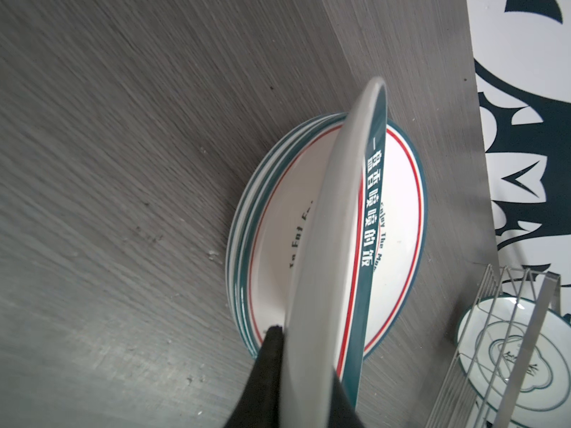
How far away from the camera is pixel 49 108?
0.110m

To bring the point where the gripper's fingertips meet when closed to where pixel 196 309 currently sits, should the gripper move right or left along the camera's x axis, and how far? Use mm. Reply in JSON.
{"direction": "left", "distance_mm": 63}

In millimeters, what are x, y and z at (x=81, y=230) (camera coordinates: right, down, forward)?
(-104, 8, 126)

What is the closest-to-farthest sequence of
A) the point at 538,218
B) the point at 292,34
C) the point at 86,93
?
the point at 86,93, the point at 292,34, the point at 538,218

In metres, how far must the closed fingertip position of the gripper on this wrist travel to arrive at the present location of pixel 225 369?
0.125

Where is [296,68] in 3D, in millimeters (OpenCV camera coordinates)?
(8, -101, 173)

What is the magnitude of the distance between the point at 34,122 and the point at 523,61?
51.2cm

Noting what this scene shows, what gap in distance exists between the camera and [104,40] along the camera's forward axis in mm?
115

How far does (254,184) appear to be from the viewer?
0.458ft

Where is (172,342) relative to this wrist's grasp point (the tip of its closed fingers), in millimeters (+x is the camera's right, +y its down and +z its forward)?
(-77, 32, 68)

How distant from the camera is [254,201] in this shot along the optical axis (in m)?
0.131

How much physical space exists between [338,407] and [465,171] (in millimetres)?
427

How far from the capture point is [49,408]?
0.442 feet

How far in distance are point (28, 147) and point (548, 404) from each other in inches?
26.04

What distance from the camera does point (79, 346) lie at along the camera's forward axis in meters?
0.136

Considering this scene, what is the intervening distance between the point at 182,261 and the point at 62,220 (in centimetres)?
6.2

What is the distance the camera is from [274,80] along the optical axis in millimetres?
166

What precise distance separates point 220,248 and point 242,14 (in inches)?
5.60

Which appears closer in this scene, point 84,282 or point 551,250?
point 84,282

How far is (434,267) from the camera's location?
14.56 inches

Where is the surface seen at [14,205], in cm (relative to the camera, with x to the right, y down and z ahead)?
(-12.2, -0.4, 11.1)

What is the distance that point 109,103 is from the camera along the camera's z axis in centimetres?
12.1

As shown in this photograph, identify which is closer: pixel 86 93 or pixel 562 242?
pixel 86 93

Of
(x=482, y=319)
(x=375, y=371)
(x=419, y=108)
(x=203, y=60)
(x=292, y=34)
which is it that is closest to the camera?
(x=203, y=60)

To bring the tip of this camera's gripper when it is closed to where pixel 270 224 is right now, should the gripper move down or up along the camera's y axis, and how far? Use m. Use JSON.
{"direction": "up", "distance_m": 0.042}

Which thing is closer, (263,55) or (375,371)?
(263,55)

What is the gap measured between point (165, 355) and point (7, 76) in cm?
15.9
